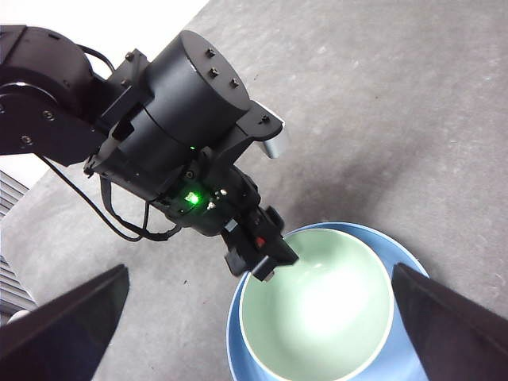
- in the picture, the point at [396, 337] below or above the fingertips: below
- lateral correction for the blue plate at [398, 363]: right
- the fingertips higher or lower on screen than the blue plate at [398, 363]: higher
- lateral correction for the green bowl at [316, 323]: right
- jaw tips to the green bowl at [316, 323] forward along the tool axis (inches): 6.9
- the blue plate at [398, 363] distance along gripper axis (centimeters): 12.8
